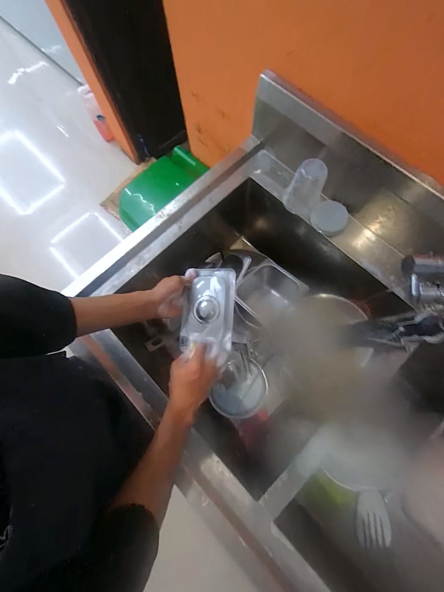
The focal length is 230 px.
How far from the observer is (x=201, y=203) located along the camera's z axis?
1.962ft

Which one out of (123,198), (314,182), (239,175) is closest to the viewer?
(314,182)

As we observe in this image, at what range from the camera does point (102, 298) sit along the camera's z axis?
407 millimetres

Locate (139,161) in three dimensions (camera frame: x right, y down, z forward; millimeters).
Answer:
(-667, -1079, 1882)

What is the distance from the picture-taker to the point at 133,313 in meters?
0.431

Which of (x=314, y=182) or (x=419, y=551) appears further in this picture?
(x=419, y=551)

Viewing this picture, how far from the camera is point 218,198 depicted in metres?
0.600

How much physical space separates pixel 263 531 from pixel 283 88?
2.784 feet

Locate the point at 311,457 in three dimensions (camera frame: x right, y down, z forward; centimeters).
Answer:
(16.7, 29.9, 43.4)

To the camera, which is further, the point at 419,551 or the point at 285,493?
the point at 419,551

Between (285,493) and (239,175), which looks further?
(239,175)

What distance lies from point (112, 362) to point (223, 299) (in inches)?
10.67

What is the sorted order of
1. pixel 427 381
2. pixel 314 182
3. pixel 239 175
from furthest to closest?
1. pixel 427 381
2. pixel 239 175
3. pixel 314 182

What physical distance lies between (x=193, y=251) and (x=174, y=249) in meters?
0.065

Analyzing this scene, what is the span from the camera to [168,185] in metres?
1.043

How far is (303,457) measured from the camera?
1.438ft

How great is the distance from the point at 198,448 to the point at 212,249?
59.9cm

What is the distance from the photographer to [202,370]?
39.5cm

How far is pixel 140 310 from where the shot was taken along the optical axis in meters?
0.435

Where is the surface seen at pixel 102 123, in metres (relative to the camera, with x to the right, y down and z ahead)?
(-0.855, -1.231, 1.669)

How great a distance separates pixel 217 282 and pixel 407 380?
2.505ft

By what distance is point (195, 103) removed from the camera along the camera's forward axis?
73.1 cm

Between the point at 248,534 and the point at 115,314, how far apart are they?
1.469ft
